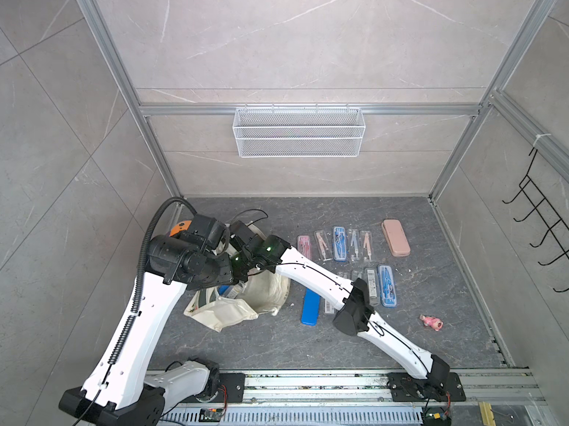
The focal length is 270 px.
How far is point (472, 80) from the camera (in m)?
0.88
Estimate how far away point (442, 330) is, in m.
0.85
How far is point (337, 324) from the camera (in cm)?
64.8
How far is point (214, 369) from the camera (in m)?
0.66
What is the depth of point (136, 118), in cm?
93.8
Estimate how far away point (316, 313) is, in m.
0.87
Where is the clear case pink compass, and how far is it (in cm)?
(325, 251), 102.8 cm
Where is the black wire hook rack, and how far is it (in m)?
(527, 187), 0.788 m
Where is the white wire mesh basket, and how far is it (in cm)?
(252, 127), 92.5 cm
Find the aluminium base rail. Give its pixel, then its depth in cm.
(482, 388), 76.4 cm
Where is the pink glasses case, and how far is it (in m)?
(396, 237), 1.063 m
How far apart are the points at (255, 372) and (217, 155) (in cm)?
80.1
